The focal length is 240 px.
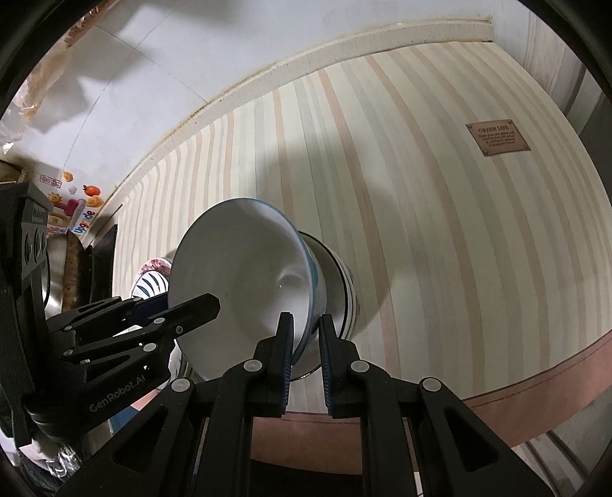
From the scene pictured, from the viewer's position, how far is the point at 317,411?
205 mm

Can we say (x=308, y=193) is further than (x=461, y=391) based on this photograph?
Yes

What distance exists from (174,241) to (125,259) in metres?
0.23

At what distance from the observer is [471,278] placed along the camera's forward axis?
6.68 inches

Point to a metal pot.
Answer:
(57, 268)

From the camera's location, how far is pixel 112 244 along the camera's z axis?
1.642 feet

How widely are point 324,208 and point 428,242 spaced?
4.38 inches

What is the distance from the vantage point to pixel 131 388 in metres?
0.07

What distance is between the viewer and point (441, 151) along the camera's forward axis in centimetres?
19.7

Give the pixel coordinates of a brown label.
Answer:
(497, 138)

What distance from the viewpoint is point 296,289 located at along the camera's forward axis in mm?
162

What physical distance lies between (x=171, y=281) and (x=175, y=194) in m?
0.30

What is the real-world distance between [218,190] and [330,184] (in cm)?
17.5

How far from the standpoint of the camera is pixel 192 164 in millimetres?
375

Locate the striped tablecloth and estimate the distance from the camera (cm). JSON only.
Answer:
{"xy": [440, 191], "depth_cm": 19.4}

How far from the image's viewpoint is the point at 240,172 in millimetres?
310

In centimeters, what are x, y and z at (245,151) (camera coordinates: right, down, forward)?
(-8.7, -16.2, 31.6)

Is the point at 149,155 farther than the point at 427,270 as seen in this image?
Yes

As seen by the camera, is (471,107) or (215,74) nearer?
(471,107)

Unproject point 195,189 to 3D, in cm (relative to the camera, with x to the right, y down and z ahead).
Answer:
(-18.3, -11.9, 35.2)
